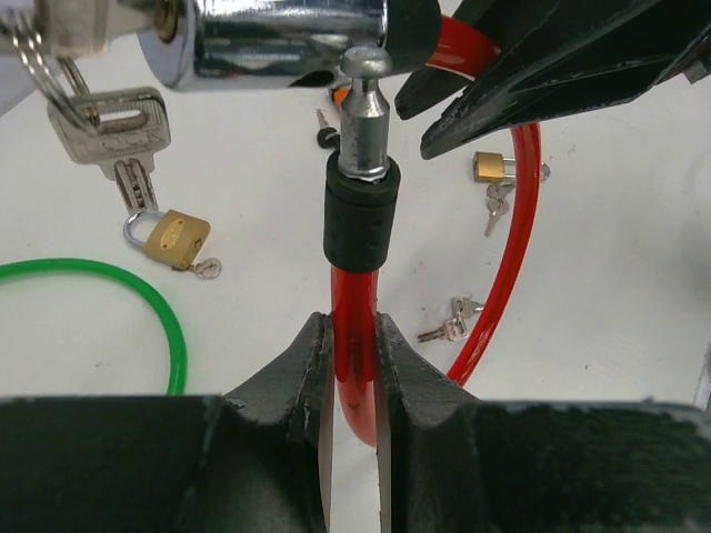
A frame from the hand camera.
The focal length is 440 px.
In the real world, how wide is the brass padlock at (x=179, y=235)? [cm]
About 4.7 cm.
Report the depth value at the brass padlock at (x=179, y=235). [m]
About 0.378 m.
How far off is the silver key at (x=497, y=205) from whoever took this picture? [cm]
About 40.9 cm.
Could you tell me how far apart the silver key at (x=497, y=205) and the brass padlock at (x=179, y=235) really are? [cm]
About 29.0 cm.
